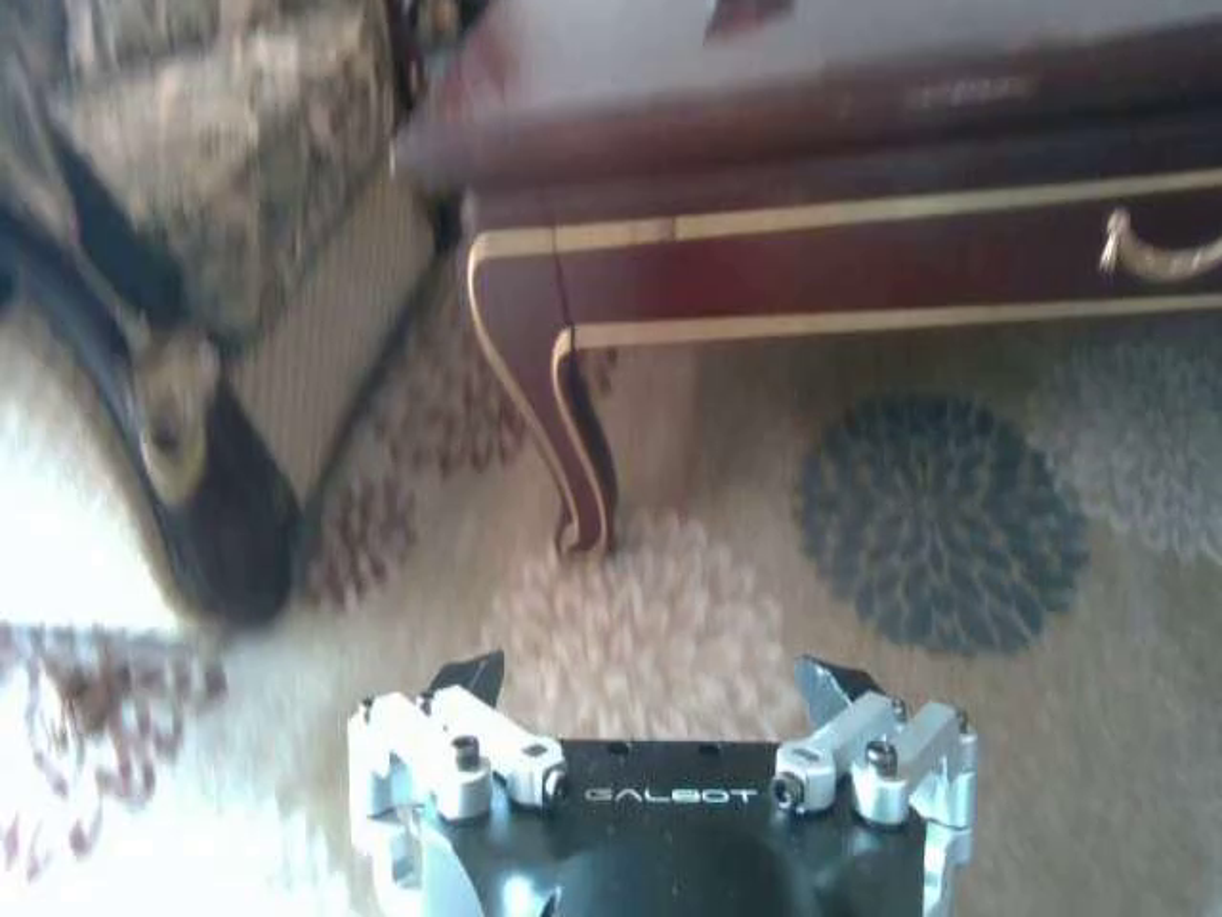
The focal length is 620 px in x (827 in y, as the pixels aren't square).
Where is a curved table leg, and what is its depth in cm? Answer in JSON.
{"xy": [520, 319], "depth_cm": 67.9}
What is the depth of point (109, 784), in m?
0.841
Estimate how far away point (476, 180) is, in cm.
56.4
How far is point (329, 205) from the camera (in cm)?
101.1
